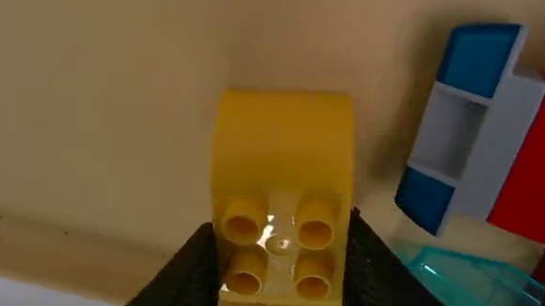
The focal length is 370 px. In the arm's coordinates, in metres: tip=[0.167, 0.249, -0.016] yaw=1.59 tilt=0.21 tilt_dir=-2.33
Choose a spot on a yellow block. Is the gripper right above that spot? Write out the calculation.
Yellow block: at (282, 141)
Where the gripper would land: (281, 238)
Offset right in the image ≈ 0.002 m
Offset up in the image ≈ 0.029 m
Image right, in the arm's axes = (cos(yaw), sin(yaw)) = (cos(1.59), sin(1.59)) = (-0.019, 1.000)
Image up, in the arm's axes = (-sin(yaw), cos(yaw)) = (-1.000, -0.019)
Move = offset right × image right + offset up × image up = 0.002 × (-0.019, 1.000) + 0.029 × (-1.000, -0.019) = (-0.029, 0.001) m
Goal = tip + move = (0.167, 0.249) + (-0.029, 0.001) = (0.138, 0.250) m
Length of the move = √((-0.029)² + 0.001²) = 0.029 m
Lined up (within 0.02 m)? 0.029 ≥ 0.02, so no
